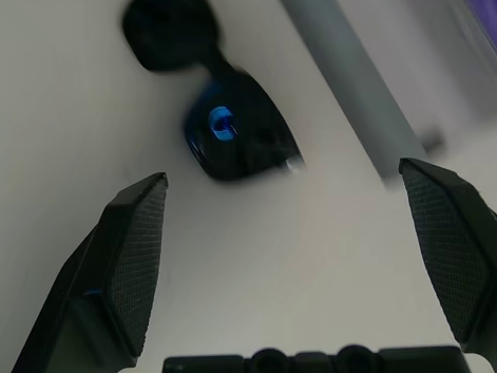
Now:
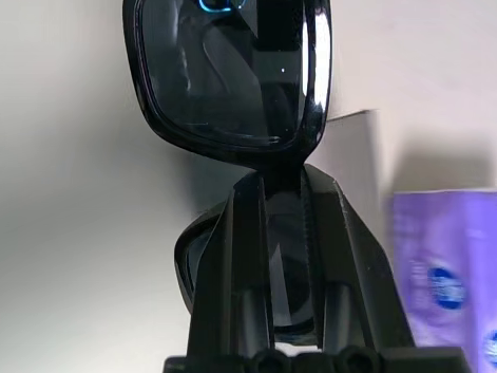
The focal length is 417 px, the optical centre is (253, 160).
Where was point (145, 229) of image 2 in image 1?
[289, 85]
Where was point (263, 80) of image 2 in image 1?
out of view
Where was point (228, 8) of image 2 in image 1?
out of view
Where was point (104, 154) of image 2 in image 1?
[243, 43]
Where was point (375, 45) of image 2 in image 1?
out of view
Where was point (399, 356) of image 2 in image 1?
on the gripper
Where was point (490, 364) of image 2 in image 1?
out of view
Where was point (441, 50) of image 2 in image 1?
out of view
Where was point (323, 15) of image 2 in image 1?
out of view
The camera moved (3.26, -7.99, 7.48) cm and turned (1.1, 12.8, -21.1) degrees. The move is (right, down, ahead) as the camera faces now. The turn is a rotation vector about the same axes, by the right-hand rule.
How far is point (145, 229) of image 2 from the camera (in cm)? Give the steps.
Same point in image 1: (289, 85)
Lens distortion: small
Without the rotation = (289, 85) rotated by (-1.1, -12.8, 21.1) degrees = (221, 94)
Parallax in y = 94 - 229 = -135 px
Pixels from centre = 94 - 160 = -66 px
Depth = (focal length * move down - pixels from centre * move ahead) / parallax = (417 * (-7.99) - (-66) * 7.48) / (-135) = (-3331.83 - (-493.68)) / (-135) = -2838.15 / (-135) = 21.0 cm
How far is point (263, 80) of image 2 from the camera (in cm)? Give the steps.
Same point in image 1: out of view, so can't triangulate
Depth ≈ 11.6 cm
